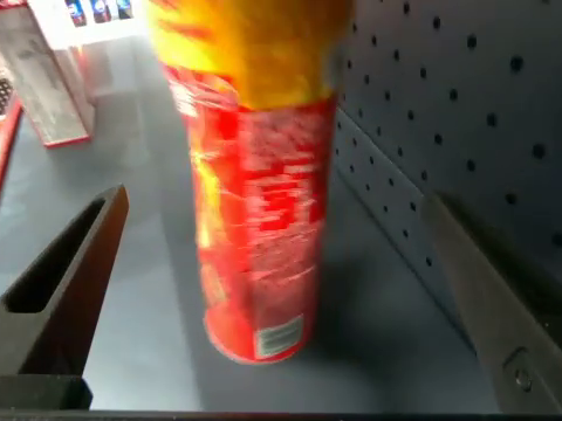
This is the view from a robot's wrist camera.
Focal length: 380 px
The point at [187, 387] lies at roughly 8.4 inches from the camera.
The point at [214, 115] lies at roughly 4.4 inches from the camera.
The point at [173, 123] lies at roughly 16.1 inches from the camera.
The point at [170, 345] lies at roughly 9.1 inches from the camera.
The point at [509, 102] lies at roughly 5.9 inches from the camera.
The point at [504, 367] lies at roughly 3.4 inches from the camera.
